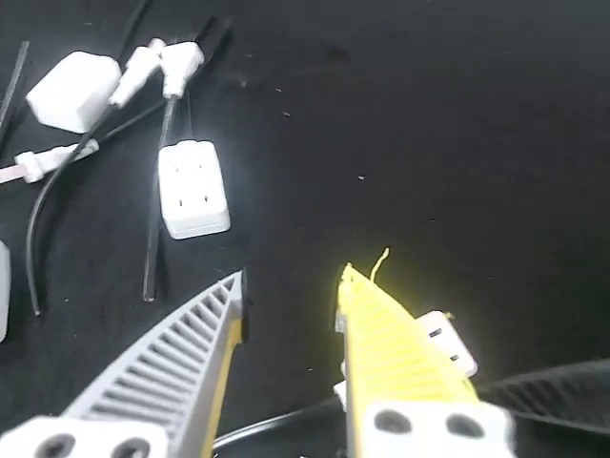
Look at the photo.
Q1. Am I right that the spot at <150, 20> is closer to the camera than the spot at <111, 81>, or not?
A1. no

Q2. which one is more distant the spot at <469, 163> or the spot at <290, 266>
A2. spot at <469, 163>

Q3. Judge whether the spot at <369, 62> lies more than 0.41 metres away from the camera.
A3. no

Q4. Is it more than 0.2 metres from the camera to the spot at <192, 114>?
A4. yes

Q5. Between the spot at <357, 44> and the spot at <192, 114>, how far is it? (in metres) Round it. Digits only.
A5. 0.14

Q6. how far is the spot at <150, 20> from the spot at <469, 163> in real life
(in metres) Round it. Digits only.
A6. 0.26

